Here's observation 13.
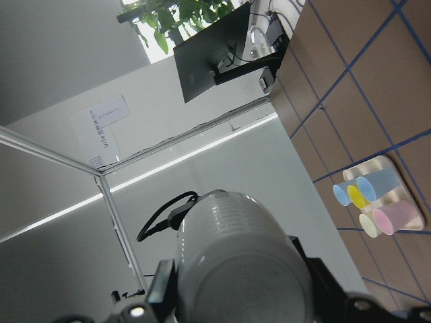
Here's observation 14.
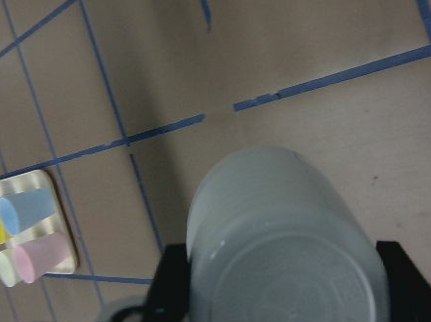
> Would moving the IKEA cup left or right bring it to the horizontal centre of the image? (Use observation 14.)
Right.
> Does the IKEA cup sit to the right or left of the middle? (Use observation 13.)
Right.
